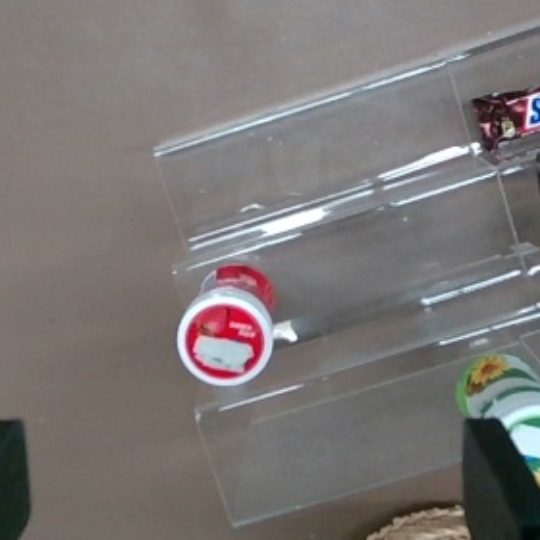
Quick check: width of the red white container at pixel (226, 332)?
~0.053 m.

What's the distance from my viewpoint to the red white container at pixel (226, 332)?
~0.436 m.

